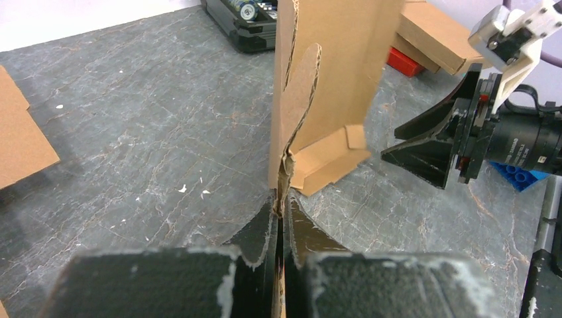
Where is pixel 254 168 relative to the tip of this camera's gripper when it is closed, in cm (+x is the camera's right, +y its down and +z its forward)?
(-3.6, -0.8, 20.4)

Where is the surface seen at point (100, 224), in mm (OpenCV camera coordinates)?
(-180, 63, 277)

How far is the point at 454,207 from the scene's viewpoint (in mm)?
373

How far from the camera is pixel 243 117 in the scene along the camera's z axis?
0.407 meters

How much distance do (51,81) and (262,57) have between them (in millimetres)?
312

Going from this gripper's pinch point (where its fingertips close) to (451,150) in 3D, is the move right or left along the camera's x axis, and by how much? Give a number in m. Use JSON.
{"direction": "right", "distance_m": 0.162}

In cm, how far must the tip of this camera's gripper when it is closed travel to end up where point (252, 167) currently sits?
20.8

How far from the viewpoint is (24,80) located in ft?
1.228

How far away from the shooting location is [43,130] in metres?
0.331

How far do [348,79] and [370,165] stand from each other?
12.3 cm

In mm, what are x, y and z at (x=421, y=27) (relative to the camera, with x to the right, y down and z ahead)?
(244, -238, 512)

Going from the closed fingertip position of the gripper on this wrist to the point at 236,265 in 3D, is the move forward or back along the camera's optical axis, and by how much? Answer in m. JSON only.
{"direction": "back", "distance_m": 0.114}

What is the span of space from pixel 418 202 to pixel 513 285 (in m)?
0.130

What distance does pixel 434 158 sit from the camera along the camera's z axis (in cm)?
30.5

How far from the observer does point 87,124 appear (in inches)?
13.72

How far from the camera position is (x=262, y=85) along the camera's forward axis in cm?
46.0

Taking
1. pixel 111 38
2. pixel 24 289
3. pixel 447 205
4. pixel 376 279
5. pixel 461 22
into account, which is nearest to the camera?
pixel 376 279

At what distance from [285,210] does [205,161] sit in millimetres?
253

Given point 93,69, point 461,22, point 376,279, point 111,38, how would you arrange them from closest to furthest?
point 376,279
point 93,69
point 111,38
point 461,22

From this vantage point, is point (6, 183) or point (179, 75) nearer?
point (6, 183)

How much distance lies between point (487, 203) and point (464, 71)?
239 millimetres

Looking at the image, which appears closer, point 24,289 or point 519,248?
point 24,289

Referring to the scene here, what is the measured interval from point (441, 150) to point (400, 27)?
0.353m

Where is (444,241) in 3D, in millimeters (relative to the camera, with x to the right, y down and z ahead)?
(187, 96, 336)

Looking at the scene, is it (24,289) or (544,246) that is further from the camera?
(544,246)

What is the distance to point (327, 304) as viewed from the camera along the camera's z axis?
0.098 ft

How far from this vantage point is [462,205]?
14.86 inches
